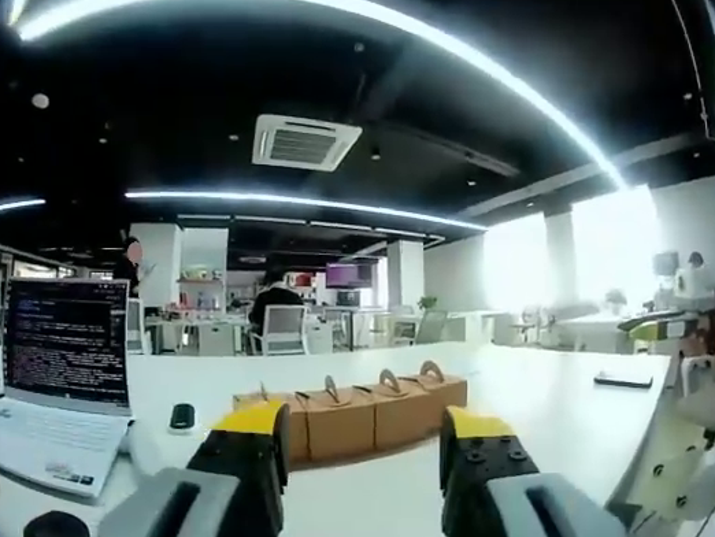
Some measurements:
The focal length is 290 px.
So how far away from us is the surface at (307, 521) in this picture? The surface at (307, 521) sits 20 centimetres from the camera.
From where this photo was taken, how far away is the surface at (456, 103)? In this image, the depth of the surface at (456, 103) is roughly 247 centimetres.
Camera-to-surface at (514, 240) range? Relative to the camera, the surface at (514, 240) sits at a depth of 493 centimetres.
